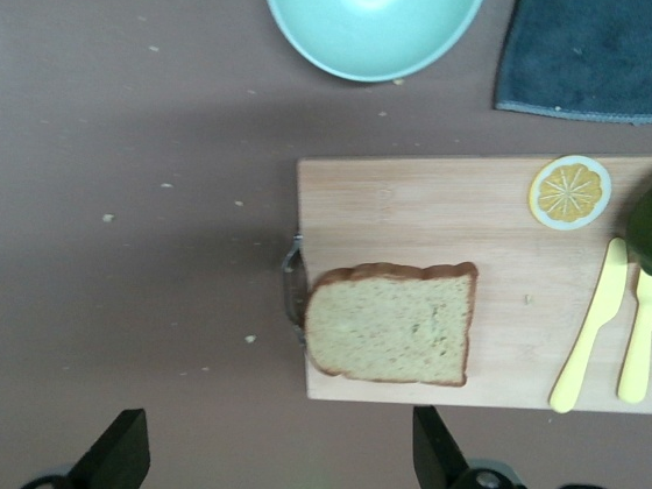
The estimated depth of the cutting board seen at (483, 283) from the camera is 38.1 centimeters.
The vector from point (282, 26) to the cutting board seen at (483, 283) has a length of 25.3 centimeters.
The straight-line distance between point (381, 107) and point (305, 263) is 14.2 centimeters.
